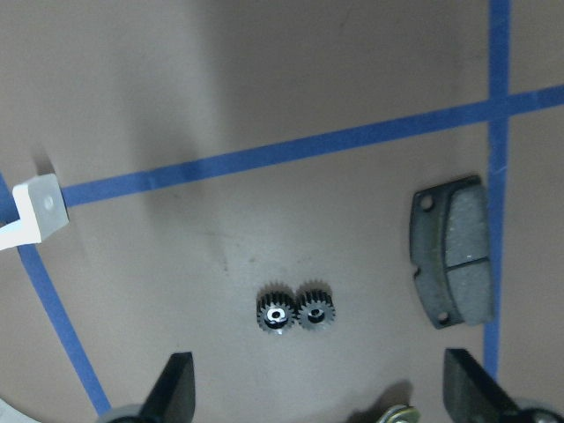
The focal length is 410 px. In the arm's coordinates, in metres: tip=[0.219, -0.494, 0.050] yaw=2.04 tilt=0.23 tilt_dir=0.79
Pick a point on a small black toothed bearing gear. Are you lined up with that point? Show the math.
Small black toothed bearing gear: pixel (275, 306)
Going straight down, the gripper lands at: (297, 276)
Error right in the picture ≈ -0.013 m
Error up in the picture ≈ -0.012 m
Picture right, in the arm's axes = (cos(yaw), sin(yaw)) = (cos(2.04), sin(2.04)) = (-0.452, 0.892)
Picture up, in the arm's axes = (-sin(yaw), cos(yaw)) = (-0.892, -0.452)
Move = error right * picture right + error up * picture up = -0.013 * (-0.452, 0.892) + (-0.012) * (-0.892, -0.452) = (0.017, -0.006) m
Target = tip + move = (0.219, -0.494) + (0.017, -0.006) = (0.236, -0.500) m
Distance to move = sqrt(0.017^2 + (-0.006)^2) = 0.018 m
Lined up (within 0.02 m)? 0.018 < 0.02, so yes
